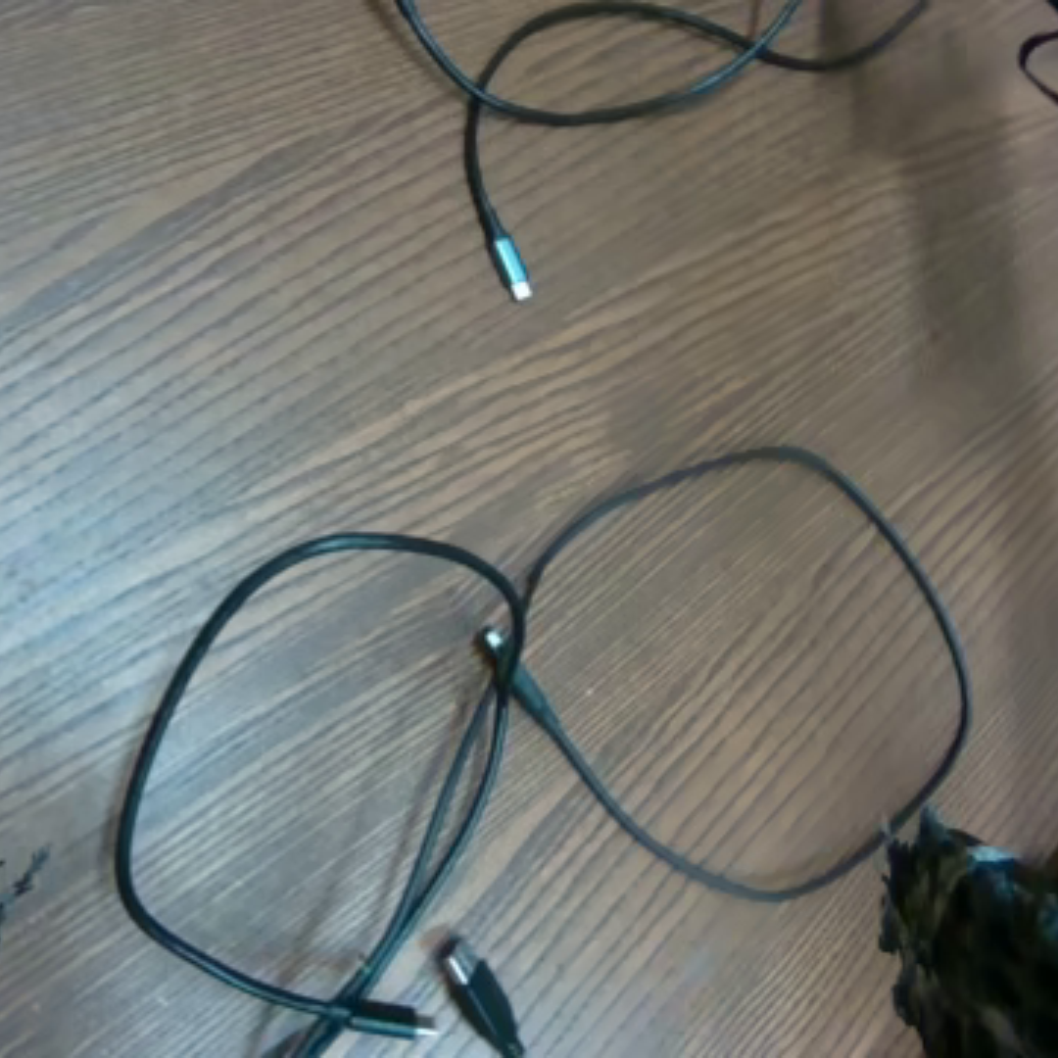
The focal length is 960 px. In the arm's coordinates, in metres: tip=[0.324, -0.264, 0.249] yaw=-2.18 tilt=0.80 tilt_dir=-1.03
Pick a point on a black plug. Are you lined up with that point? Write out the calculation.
Black plug: at (480, 994)
Where the gripper would land if lowered straight down: (151, 806)
Offset right in the image ≈ 0.120 m
Offset up in the image ≈ -0.066 m
Image right, in the arm's axes = (cos(yaw), sin(yaw)) = (cos(-2.18), sin(-2.18)) = (-0.572, -0.820)
Image up, in the arm's axes = (-sin(yaw), cos(yaw)) = (0.820, -0.572)
Move = offset right * image right + offset up * image up = 0.120 * (-0.572, -0.820) + (-0.066) * (0.820, -0.572) = (-0.123, -0.061) m
Goal = tip + move = (0.324, -0.264) + (-0.123, -0.061) = (0.201, -0.325) m
Distance to move = sqrt((-0.123)^2 + (-0.061)^2) = 0.137 m
Lined up (within 0.02 m)? 0.137 >= 0.02, so no
